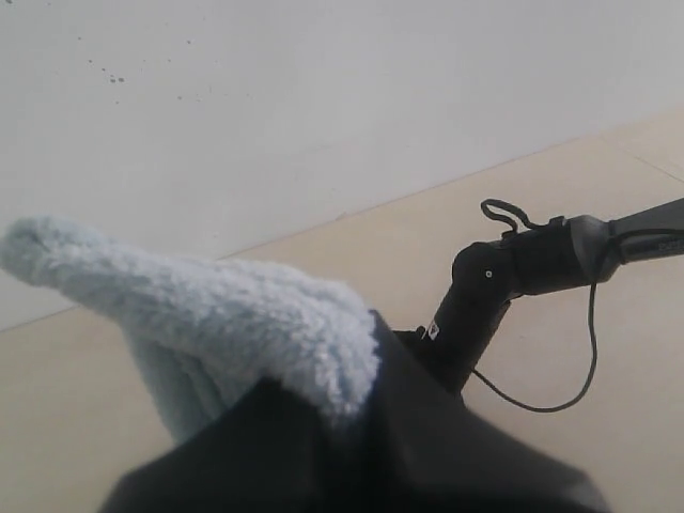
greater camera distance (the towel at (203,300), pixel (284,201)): Pixel (284,201).
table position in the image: (599,352)
